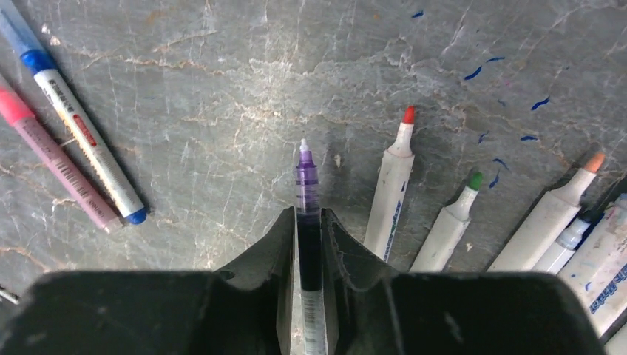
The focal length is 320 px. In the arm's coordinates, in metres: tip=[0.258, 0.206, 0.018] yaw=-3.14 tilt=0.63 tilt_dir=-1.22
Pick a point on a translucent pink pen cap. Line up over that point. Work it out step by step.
Translucent pink pen cap: at (16, 111)
Where the gripper would land: (308, 214)
Offset right in the picture ≈ -0.169 m
Offset up in the picture ≈ 0.043 m
Picture right, in the arm's axes = (cos(yaw), sin(yaw)) = (cos(-3.14), sin(-3.14)) = (-1.000, -0.002)
Picture up, in the arm's axes = (-sin(yaw), cos(yaw)) = (0.002, -1.000)
Move = offset right × picture right + offset up × picture up = -0.169 × (-1.000, -0.002) + 0.043 × (0.002, -1.000) = (0.169, -0.043) m
New position = tip + move = (0.258, 0.206) + (0.169, -0.043) = (0.427, 0.163) m
Length of the move = √(0.169² + (-0.043)²) = 0.174 m
Lined up before the move (within 0.02 m)? 0.174 ≥ 0.02, so no
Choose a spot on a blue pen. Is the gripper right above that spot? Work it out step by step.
Blue pen: at (35, 58)
Where the gripper would land: (308, 214)
Offset right in the picture ≈ -0.144 m
Offset up in the picture ≈ 0.070 m
Picture right, in the arm's axes = (cos(yaw), sin(yaw)) = (cos(-3.14), sin(-3.14)) = (-1.000, -0.002)
Picture up, in the arm's axes = (-sin(yaw), cos(yaw)) = (0.002, -1.000)
Move = offset right × picture right + offset up × picture up = -0.144 × (-1.000, -0.002) + 0.070 × (0.002, -1.000) = (0.144, -0.070) m
New position = tip + move = (0.258, 0.206) + (0.144, -0.070) = (0.402, 0.136) m
Length of the move = √(0.144² + (-0.070)²) = 0.160 m
Lined up (within 0.02 m)? 0.160 ≥ 0.02, so no
